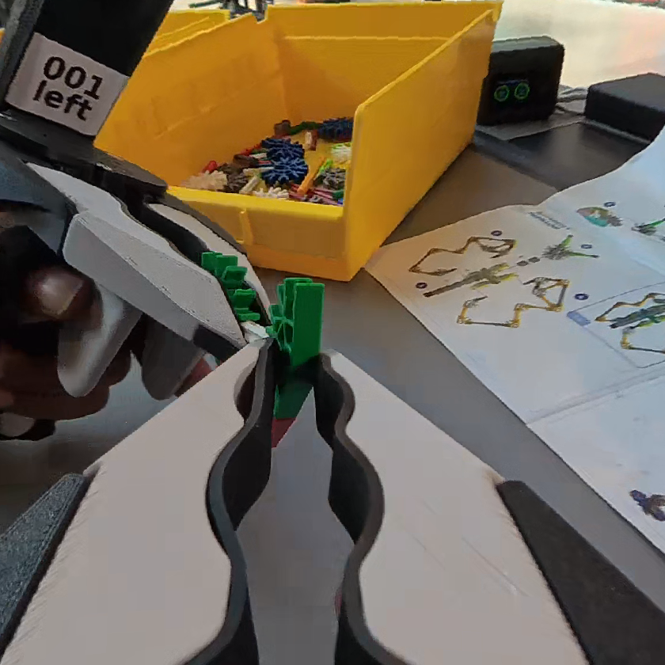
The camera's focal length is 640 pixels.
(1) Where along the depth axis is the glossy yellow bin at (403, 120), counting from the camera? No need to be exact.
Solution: 40 cm.
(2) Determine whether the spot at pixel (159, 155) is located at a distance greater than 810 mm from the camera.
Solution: No
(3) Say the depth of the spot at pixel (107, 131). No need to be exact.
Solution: I'd estimate 46 cm.
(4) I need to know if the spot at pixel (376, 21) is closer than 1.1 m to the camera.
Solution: Yes
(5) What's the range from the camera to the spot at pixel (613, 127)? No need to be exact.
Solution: Looks like 60 cm.
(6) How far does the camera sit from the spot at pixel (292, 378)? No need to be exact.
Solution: Its depth is about 14 cm.
